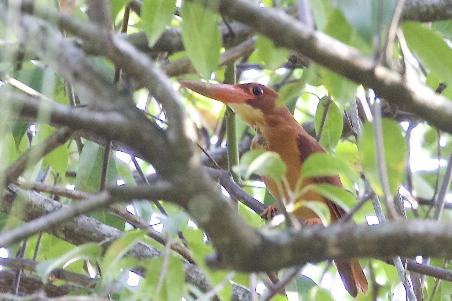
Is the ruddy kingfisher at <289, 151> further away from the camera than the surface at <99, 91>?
Yep
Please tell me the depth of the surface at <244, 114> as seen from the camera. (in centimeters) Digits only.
67
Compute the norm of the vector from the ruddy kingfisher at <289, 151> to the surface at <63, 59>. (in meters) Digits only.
0.31
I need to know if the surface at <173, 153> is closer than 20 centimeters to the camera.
Nope
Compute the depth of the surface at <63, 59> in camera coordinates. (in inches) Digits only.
14
